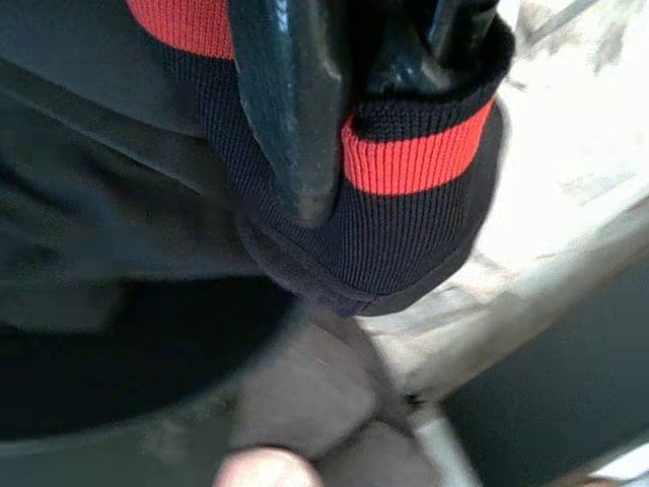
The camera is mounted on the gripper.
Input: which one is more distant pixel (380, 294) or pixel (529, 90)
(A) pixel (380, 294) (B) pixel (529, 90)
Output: (B)
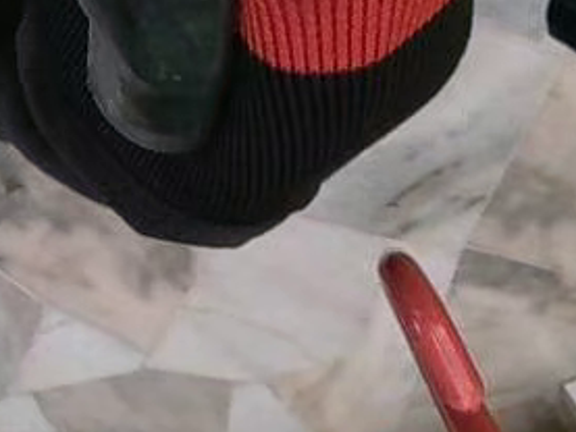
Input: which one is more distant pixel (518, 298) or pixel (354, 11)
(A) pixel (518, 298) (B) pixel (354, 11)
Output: (A)
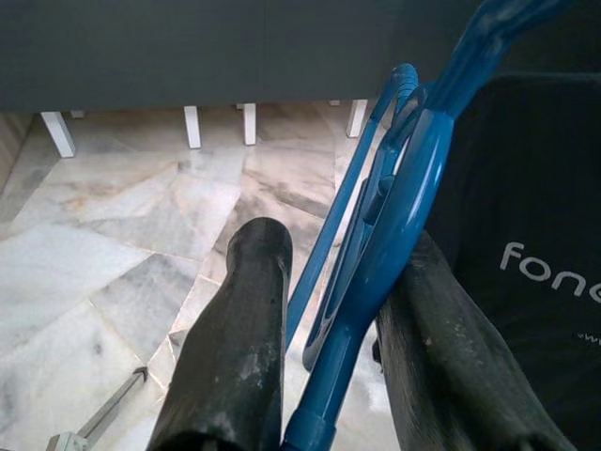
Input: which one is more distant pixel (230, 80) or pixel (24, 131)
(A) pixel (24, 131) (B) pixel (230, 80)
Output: (A)
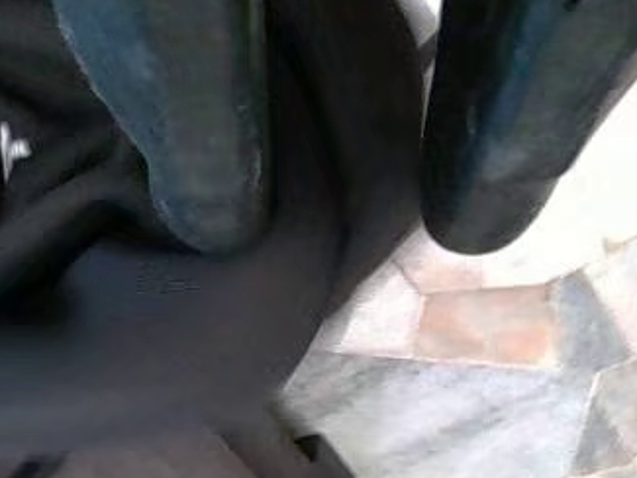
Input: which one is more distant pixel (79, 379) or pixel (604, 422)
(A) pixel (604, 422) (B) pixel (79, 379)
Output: (A)
